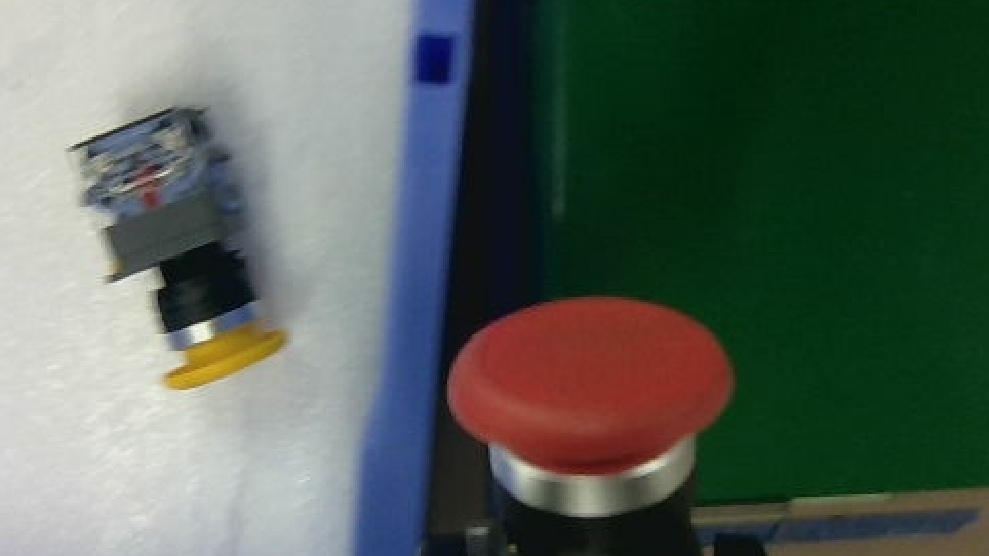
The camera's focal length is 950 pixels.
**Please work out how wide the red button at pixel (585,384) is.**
4.2 centimetres

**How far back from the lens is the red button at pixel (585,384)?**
13.8 centimetres

